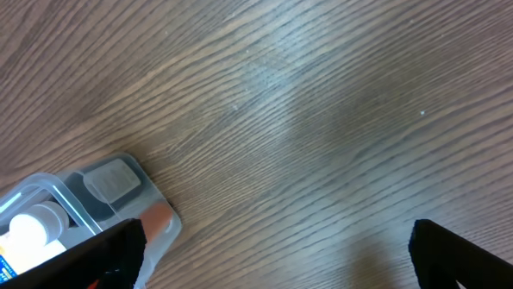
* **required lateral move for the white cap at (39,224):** left
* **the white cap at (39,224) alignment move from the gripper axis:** 17 cm to the left, 7 cm down
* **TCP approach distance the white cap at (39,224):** 8 cm
